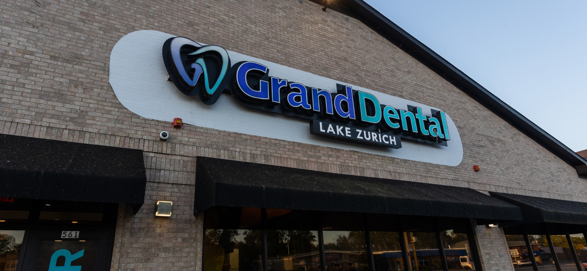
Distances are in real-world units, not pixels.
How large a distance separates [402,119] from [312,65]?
278 cm

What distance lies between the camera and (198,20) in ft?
24.3

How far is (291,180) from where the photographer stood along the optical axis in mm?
6027

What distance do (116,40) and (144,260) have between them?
3.84m

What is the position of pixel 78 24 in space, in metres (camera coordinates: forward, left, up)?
(6.06, 3.73, 1.93)

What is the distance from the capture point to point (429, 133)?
953cm

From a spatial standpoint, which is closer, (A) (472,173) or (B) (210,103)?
(B) (210,103)

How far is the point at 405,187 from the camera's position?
305 inches

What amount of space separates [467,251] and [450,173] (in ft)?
6.69

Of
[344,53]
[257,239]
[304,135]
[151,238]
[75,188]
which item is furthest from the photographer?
[344,53]

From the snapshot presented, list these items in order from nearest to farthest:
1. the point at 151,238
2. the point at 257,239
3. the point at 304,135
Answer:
the point at 151,238 → the point at 257,239 → the point at 304,135

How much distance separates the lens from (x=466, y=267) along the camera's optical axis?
351 inches

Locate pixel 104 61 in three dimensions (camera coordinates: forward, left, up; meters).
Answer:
(6.01, 3.25, 1.27)

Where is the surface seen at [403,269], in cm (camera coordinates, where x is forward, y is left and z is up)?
(807, -255, -309)

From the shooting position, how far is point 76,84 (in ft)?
18.5

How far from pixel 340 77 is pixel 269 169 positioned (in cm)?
366

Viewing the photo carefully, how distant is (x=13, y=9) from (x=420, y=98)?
969 centimetres

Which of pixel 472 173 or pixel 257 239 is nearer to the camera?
pixel 257 239

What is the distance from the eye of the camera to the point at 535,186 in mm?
11258

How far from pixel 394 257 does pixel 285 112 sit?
13.6ft

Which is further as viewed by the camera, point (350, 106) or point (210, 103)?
point (350, 106)

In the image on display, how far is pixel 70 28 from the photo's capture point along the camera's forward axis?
595 centimetres

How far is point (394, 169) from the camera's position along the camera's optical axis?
8586 mm
